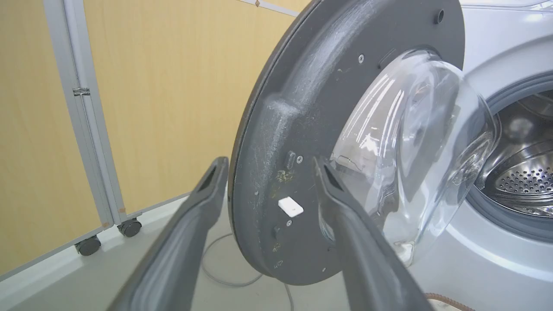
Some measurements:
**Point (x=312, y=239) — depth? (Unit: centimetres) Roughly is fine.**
24 cm.

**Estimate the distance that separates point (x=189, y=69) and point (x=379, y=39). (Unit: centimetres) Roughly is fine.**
60 cm.

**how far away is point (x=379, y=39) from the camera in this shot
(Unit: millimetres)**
197 mm.

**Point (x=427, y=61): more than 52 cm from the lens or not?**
Nope.

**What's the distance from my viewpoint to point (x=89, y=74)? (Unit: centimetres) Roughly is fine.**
48 cm.

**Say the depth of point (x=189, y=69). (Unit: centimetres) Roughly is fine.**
65 cm.

